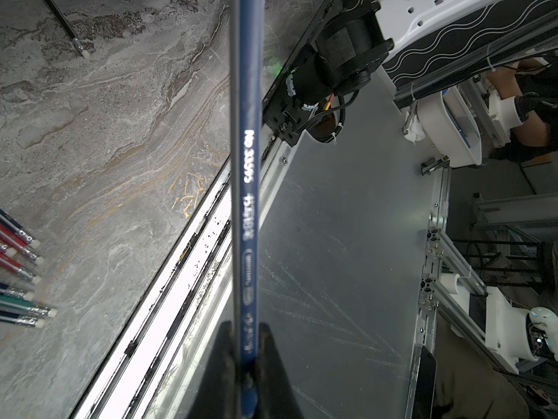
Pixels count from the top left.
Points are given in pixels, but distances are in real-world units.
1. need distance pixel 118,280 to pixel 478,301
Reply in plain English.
Pixel 118,280 and pixel 478,301 sit about 87.3 centimetres from each other.
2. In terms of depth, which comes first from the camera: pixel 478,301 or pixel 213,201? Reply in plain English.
Pixel 478,301 and pixel 213,201 differ in depth, and the closer of them is pixel 213,201.
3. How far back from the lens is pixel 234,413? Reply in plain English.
The estimated depth of pixel 234,413 from the camera is 7.6 centimetres.
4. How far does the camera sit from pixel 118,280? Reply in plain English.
In this image, the depth of pixel 118,280 is roughly 24.0 centimetres.
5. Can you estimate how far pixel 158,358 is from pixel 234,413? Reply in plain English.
The 3D distance between pixel 234,413 and pixel 158,358 comes to 22.8 centimetres.
